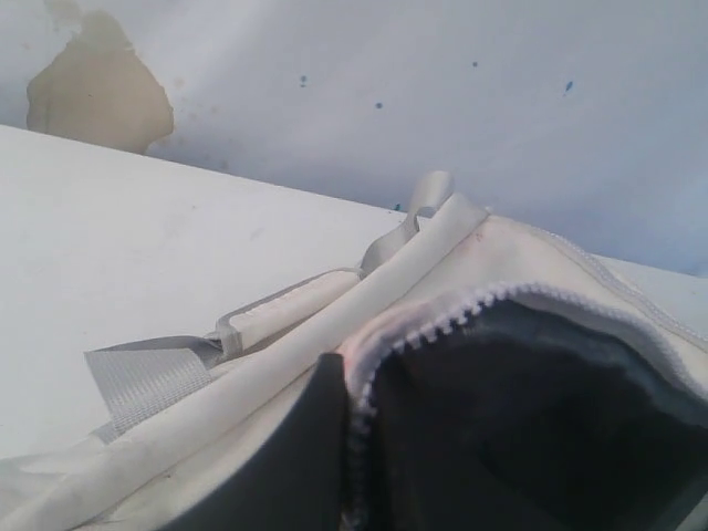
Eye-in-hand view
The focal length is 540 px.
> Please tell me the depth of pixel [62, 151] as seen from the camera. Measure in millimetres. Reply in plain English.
Around 476 mm.
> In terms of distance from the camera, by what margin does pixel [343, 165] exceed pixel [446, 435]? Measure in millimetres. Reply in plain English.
Looks like 470 mm.
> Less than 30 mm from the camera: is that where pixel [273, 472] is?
No.
